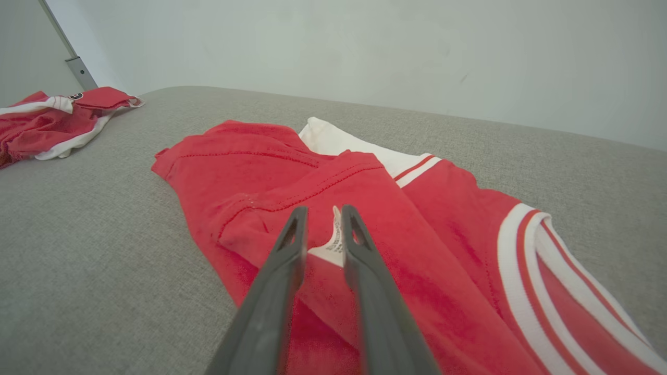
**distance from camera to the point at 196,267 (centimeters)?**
15.3 cm

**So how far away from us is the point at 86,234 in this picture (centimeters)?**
18.3 cm

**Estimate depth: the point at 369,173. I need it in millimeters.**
167 mm

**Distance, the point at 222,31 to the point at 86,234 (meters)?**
0.571 m

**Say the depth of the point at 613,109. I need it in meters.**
0.345 m

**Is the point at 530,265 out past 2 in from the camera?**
yes

